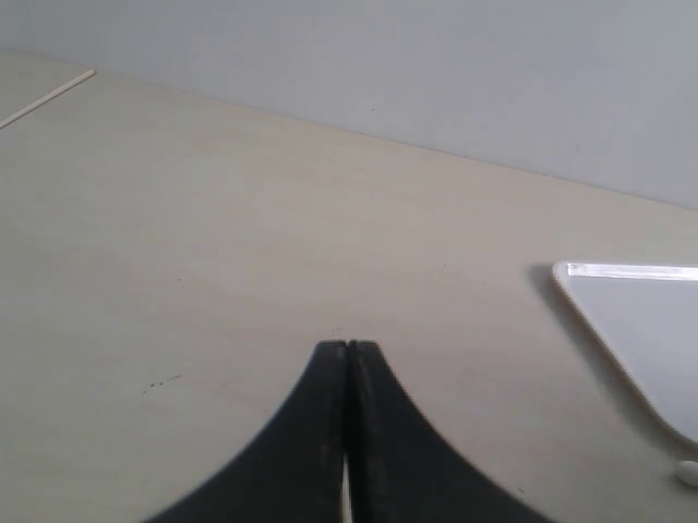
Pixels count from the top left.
Tell me the distance between point (662, 428) and the tray at (644, 316).
[A] 119 millimeters
[B] 78 millimeters
[C] 182 millimeters
A
the depth at point (601, 16)?
[A] 561 millimeters
[B] 1139 millimeters
A
What distance is the tray at (644, 316) from the camera at?
[A] 267 millimeters
[B] 459 millimeters
B
